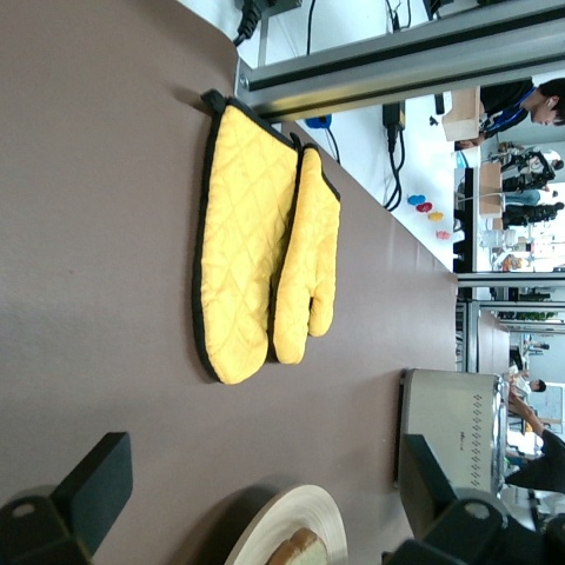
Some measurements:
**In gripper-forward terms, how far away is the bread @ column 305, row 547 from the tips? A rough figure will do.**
Approx. 10 in

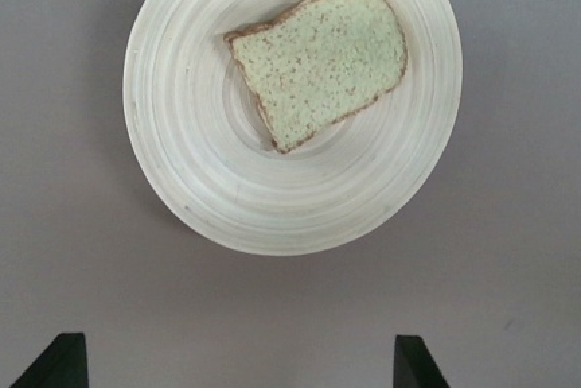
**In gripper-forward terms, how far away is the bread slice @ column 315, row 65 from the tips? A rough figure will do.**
Approx. 12 in

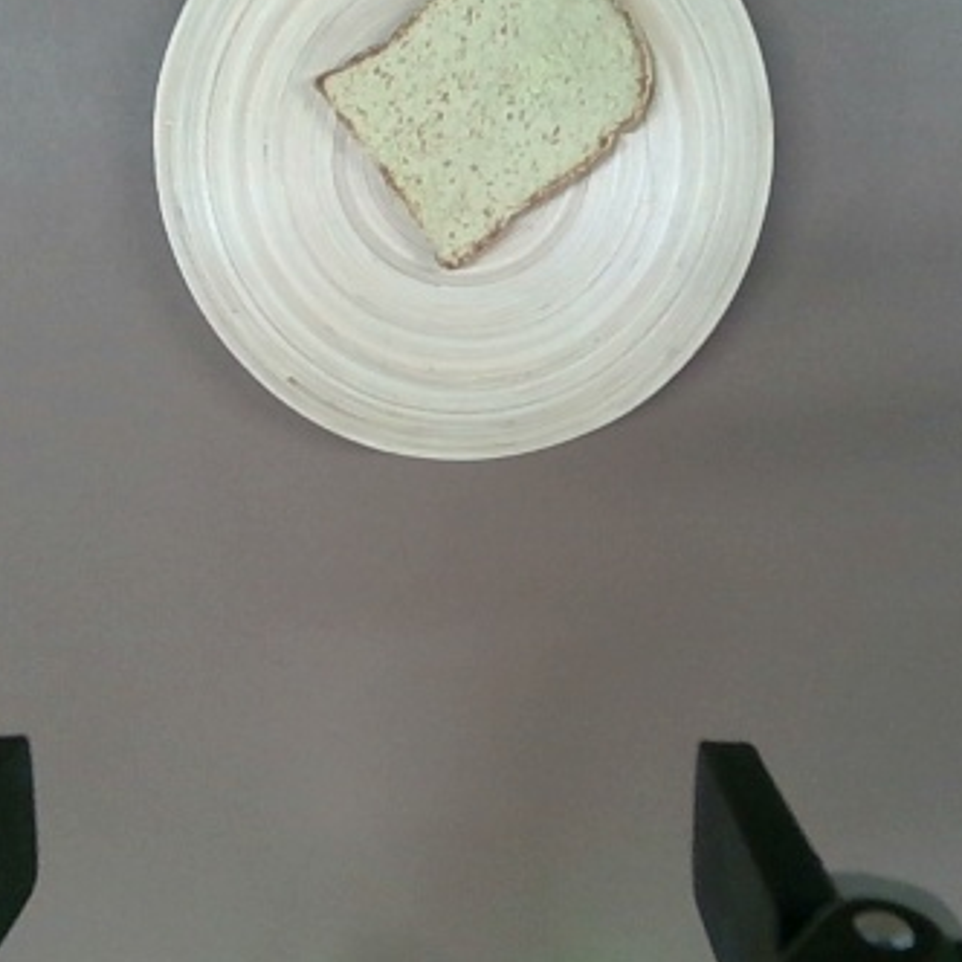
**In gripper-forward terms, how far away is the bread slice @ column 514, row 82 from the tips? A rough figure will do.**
Approx. 16 in

